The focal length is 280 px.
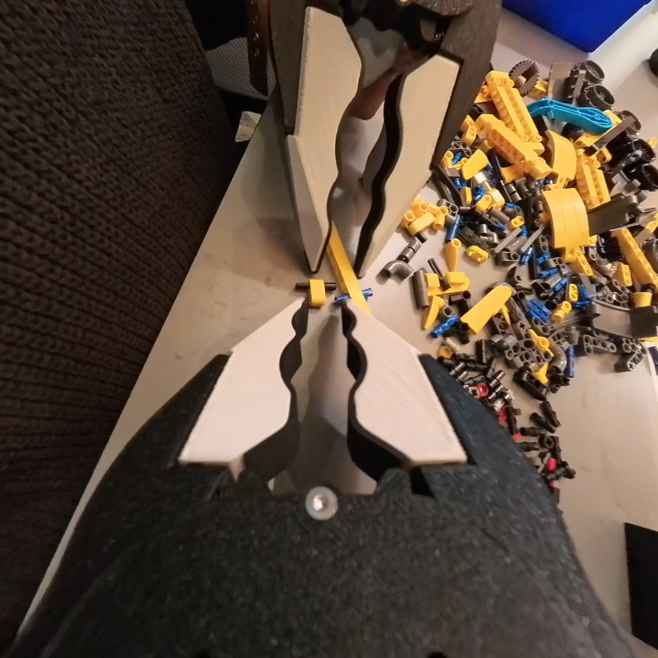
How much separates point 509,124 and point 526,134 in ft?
0.063

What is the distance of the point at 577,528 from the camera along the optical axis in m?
0.164

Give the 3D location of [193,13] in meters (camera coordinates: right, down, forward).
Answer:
(-0.093, -0.218, 0.191)

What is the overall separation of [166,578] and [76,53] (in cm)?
15.2

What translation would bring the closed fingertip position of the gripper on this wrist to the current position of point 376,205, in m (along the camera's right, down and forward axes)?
(0.025, -0.051, -0.008)

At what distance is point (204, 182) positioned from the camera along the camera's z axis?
15.7 centimetres

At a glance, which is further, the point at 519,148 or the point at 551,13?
the point at 551,13

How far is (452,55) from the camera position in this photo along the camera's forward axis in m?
0.118

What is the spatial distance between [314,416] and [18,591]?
0.133 m

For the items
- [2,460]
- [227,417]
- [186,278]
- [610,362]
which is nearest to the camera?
[227,417]

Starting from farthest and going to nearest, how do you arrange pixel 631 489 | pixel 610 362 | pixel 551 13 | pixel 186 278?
pixel 551 13, pixel 610 362, pixel 631 489, pixel 186 278

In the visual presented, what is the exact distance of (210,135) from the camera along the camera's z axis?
15.8 cm

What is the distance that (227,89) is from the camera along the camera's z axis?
0.269 m

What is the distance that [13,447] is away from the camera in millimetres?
96

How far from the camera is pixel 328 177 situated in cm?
13.0

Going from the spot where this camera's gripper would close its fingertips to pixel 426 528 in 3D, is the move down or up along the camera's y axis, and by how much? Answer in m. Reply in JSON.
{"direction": "down", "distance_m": 0.050}

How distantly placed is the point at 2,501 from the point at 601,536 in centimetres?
30.1

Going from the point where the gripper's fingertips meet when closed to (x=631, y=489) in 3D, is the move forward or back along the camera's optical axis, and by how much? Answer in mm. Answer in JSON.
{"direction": "forward", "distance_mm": 30}

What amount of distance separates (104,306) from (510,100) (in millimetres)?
355

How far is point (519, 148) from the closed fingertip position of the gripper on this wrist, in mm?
214

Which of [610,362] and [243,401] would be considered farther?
[610,362]

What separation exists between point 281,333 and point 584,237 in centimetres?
25.2

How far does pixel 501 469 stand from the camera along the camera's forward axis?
0.203ft

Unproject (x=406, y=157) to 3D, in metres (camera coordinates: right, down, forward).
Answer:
(0.037, -0.082, 0.132)

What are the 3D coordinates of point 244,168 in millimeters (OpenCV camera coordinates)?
(-52, -99, 170)

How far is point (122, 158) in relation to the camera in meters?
0.108
